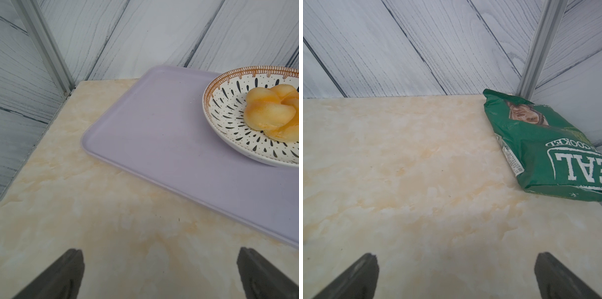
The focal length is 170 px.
> How far does the arm still need to advance before the fingertips are even with the green snack bag near [556, 155] (mm)? A rough figure will do. Digits only.
123
> How far must the arm move sideways so the gripper is aligned with the green snack bag near [556, 155] (mm)? A rough figure will do.
120 to the right
